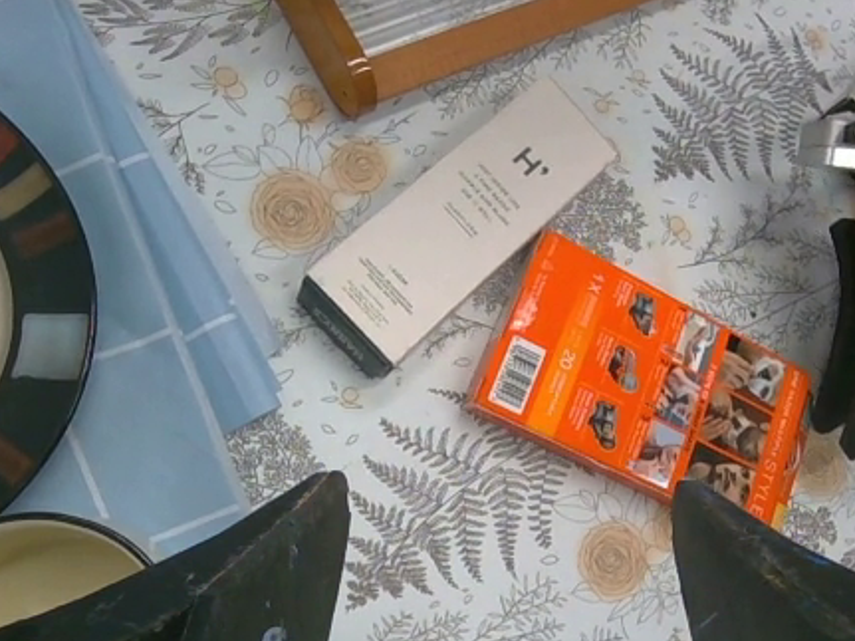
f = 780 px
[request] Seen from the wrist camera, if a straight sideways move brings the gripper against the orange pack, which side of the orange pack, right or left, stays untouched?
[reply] right
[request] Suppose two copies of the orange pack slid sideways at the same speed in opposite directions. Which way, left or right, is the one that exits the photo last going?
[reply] left
